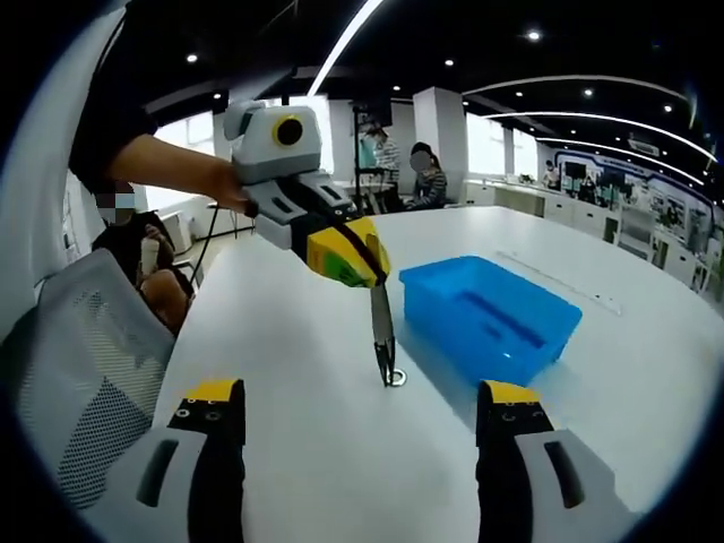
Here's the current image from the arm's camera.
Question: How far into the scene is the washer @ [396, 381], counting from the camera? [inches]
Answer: approx. 7.2 in

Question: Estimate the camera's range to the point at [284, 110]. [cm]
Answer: approx. 14.8 cm

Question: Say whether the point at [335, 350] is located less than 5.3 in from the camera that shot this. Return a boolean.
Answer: false

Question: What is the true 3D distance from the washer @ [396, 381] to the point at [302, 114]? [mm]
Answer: approx. 233 mm

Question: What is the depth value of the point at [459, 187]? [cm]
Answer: approx. 216.0 cm

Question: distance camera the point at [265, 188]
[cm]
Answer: approx. 17.2 cm

